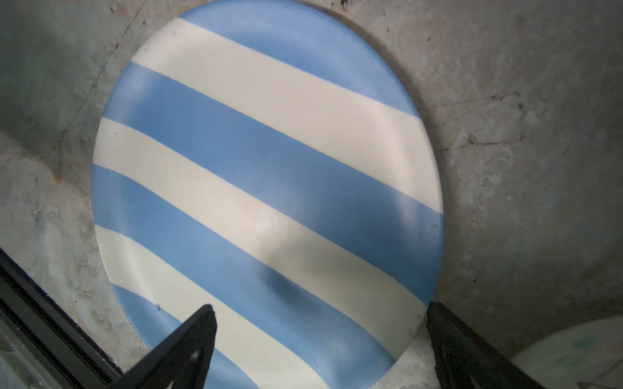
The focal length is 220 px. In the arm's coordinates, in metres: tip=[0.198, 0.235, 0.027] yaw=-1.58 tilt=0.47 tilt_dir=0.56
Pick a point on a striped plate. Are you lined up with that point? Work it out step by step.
Striped plate: at (267, 192)
Going straight down, the gripper lands at: (325, 297)
Gap right in the picture ≈ -0.030 m
Gap up in the picture ≈ 0.048 m
Picture right, in the arm's axes = (cos(yaw), sin(yaw)) = (cos(-1.58), sin(-1.58)) = (-0.009, -1.000)
Picture up, in the arm's axes = (-sin(yaw), cos(yaw)) = (1.000, -0.009)
Move = gap right × picture right + gap up × picture up = -0.030 × (-0.009, -1.000) + 0.048 × (1.000, -0.009) = (0.048, 0.030) m
Target = tip + move = (0.198, 0.235) + (0.048, 0.030) = (0.246, 0.265) m
Distance to move = √(0.048² + 0.030²) = 0.057 m
Lined up (within 0.02 m)? 0.057 ≥ 0.02, so no
